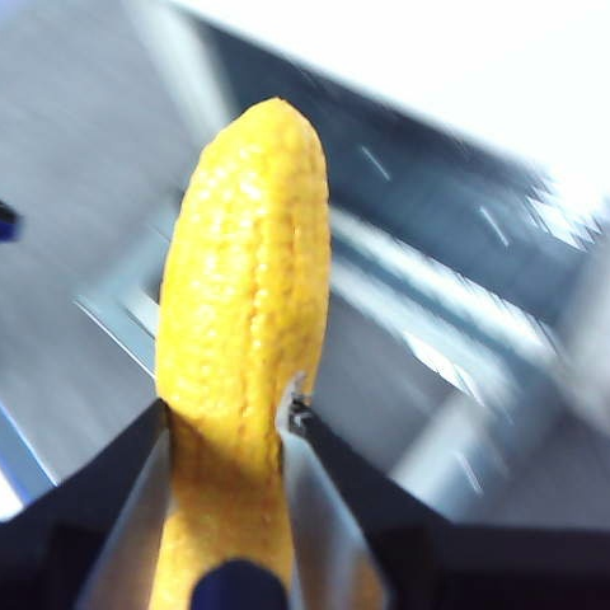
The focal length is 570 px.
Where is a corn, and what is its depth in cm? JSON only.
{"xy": [243, 289], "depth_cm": 11.2}
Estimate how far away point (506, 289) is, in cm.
37.3
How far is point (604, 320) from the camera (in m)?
0.260
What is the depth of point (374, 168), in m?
0.445
